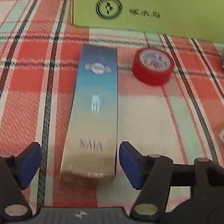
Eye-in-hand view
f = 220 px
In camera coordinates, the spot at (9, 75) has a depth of 21 cm.
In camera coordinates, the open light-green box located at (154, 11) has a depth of 27 cm.
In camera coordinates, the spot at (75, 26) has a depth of 28 cm.
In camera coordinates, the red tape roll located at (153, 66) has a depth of 23 cm.
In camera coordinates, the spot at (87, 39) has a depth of 27 cm.
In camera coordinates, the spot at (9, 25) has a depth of 27 cm.
